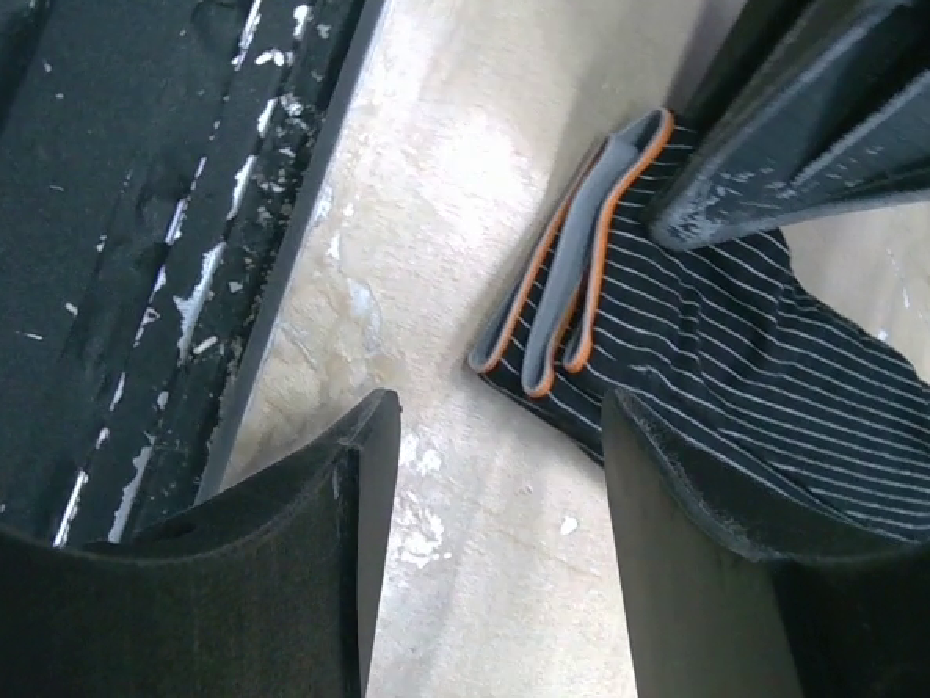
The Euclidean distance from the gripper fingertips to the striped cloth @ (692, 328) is 6.2 centimetres.
